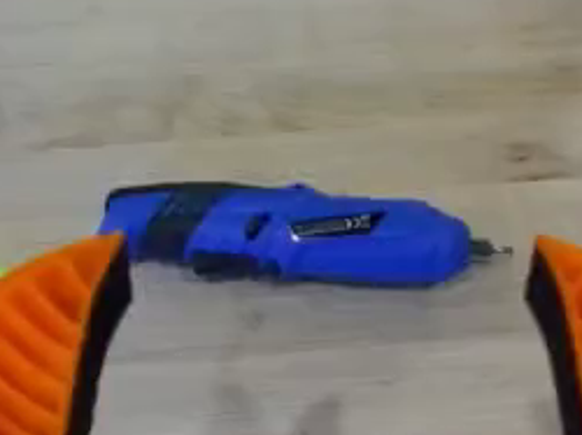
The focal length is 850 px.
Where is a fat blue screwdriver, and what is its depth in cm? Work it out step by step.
Location: (226, 229)
Edges: (101, 224), (489, 242)
Size in pixels = √((489 - 101)² + (242 - 224)²) = 388 px
Real size ≈ 21.9 cm
Distance = focal length × real size / size in pixels = 850 × 21.9 / 388 = 48.0 cm
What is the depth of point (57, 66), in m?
0.554
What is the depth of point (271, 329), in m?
0.483
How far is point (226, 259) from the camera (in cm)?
46.3
